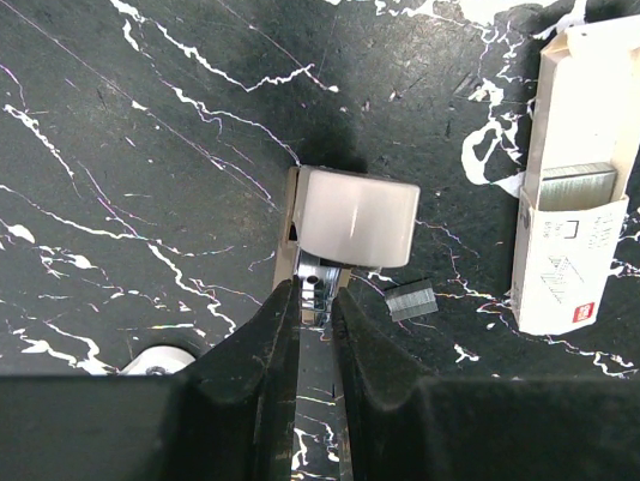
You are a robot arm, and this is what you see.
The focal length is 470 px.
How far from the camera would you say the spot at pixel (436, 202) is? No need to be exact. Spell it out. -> One hundred sixty-three millimetres.
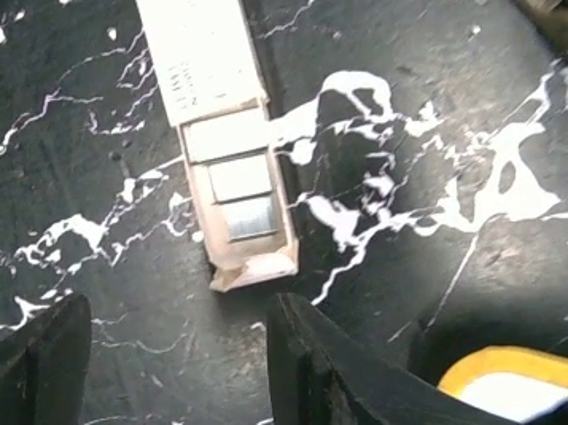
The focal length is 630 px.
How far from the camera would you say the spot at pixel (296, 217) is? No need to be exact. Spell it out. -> One hundred ninety-nine millimetres.
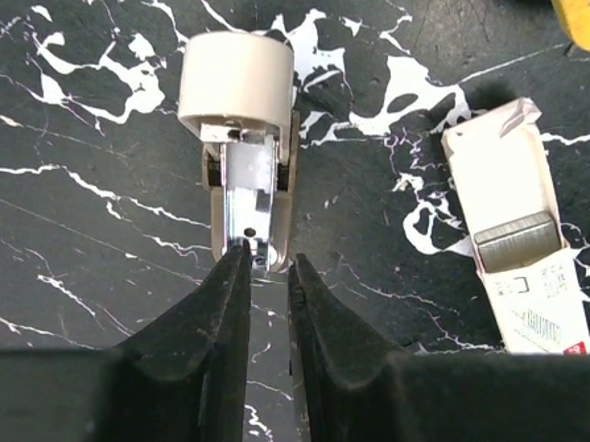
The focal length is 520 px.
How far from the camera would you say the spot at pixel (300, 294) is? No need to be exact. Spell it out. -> One hundred six millimetres.
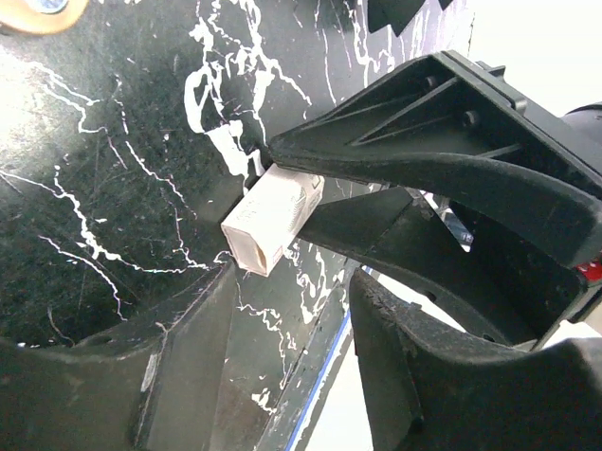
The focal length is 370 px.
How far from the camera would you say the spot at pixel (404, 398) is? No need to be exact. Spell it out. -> Seventy-three millimetres.
